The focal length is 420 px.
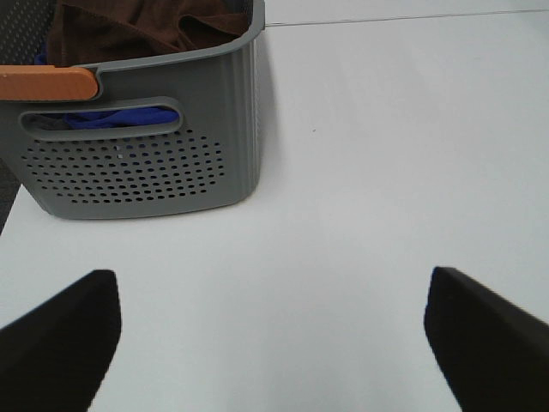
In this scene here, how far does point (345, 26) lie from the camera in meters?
0.673

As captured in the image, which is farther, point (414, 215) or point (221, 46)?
point (414, 215)

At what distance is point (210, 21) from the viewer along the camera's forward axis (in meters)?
0.472

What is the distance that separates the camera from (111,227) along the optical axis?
1.433 feet

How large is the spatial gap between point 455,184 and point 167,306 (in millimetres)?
321

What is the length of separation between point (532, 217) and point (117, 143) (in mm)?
400

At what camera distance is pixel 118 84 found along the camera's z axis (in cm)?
29.9

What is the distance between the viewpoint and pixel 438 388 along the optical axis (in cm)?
32.8

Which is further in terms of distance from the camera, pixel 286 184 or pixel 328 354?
pixel 286 184

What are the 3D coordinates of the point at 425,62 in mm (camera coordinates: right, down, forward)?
(217, -177, 604)

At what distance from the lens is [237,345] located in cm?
35.5

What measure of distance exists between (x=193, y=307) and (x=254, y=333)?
6.0 cm

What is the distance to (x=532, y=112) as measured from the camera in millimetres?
528

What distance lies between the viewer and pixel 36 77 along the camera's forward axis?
285 millimetres

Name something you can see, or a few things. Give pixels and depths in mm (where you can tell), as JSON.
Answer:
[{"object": "orange handle", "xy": [46, 83], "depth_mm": 288}, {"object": "grey perforated basket", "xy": [171, 162], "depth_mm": 374}, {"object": "towel", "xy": [146, 24]}]

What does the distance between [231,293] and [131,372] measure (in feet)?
0.331

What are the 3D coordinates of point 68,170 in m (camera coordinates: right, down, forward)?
(-0.177, -0.015, 0.369)

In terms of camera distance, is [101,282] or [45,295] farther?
[45,295]
